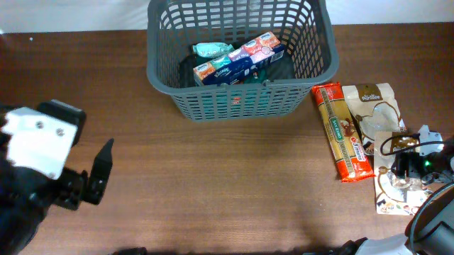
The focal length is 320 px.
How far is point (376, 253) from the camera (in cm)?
60.7
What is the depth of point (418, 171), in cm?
78.3
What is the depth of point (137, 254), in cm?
67.7
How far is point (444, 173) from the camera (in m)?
0.706
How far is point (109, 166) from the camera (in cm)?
37.4
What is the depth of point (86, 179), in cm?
36.2
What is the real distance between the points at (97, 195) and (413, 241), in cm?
45.3
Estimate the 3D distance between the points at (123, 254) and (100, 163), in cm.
39.5
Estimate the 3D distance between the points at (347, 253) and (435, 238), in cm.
28.2
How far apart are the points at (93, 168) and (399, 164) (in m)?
0.728
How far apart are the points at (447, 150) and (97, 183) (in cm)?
65.9
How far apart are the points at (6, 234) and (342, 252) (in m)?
0.650
